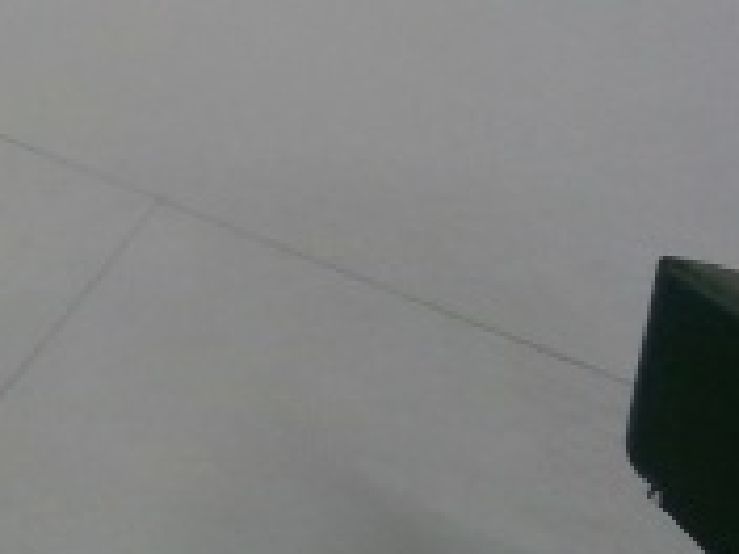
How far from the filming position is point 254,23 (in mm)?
204

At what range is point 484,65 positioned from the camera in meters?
0.198

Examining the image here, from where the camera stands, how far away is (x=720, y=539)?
3.63 inches

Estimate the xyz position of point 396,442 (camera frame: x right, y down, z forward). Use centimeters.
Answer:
(0.3, 2.5, 14.3)

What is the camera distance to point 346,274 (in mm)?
162

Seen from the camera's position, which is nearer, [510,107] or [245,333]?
[245,333]

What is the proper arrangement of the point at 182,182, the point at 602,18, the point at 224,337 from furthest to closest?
the point at 602,18
the point at 182,182
the point at 224,337

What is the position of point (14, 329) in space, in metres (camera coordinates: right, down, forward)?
(-0.061, 0.009, 0.150)

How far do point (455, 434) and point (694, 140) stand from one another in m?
0.081

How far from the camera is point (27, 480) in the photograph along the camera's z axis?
0.437 feet

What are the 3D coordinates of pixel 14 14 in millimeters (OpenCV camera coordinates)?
(-84, -62, 204)

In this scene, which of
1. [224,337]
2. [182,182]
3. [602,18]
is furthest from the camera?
[602,18]

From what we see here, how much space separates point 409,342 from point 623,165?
0.189ft

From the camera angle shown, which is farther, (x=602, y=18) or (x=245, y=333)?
(x=602, y=18)

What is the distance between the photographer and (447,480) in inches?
5.50

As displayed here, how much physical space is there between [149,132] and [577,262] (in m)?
0.085

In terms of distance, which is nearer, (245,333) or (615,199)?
(245,333)

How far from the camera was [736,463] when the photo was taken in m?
0.089

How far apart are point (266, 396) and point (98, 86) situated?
0.281 ft

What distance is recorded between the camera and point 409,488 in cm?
13.8

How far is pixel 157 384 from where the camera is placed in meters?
0.145

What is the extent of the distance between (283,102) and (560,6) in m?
0.067
